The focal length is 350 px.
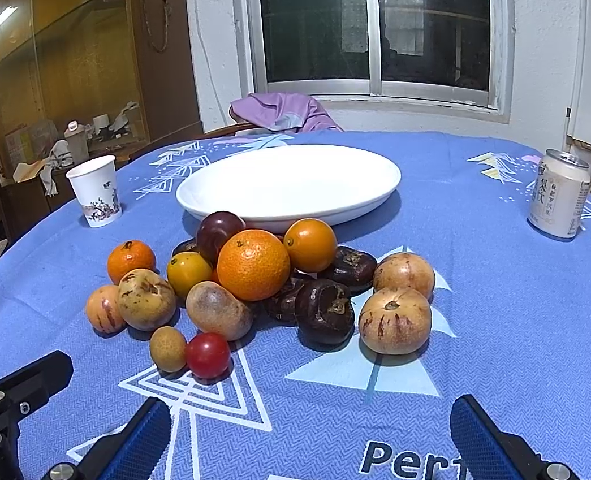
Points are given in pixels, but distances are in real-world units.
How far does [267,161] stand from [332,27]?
1.267 m

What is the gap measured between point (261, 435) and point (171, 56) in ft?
5.006

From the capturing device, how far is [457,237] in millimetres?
319

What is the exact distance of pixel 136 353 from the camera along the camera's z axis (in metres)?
0.218

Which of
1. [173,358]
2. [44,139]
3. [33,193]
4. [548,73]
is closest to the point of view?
[173,358]

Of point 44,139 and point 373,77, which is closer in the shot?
point 373,77

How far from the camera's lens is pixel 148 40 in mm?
1112

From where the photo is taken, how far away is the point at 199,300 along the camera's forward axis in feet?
0.666

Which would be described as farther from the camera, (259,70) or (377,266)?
(259,70)

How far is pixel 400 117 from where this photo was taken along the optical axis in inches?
54.33

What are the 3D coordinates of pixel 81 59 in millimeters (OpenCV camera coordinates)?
(-998, -900, 1255)

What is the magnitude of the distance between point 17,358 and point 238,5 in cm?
162.2

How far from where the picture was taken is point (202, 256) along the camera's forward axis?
0.262 metres

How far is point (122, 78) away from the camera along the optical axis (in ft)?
3.902

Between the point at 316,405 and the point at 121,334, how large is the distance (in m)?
0.160

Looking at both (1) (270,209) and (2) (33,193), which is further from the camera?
(2) (33,193)

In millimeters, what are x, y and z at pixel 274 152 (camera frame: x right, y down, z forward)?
(-32, -131, 507)

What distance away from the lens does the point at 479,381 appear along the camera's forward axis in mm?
170

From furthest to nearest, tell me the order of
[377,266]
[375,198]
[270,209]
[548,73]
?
[548,73] → [270,209] → [375,198] → [377,266]

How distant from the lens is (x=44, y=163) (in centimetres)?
129.2

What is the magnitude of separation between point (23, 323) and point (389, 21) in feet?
5.307

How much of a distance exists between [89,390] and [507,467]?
0.769 ft

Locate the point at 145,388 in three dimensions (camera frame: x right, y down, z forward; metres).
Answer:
(-0.096, 0.089, 0.190)
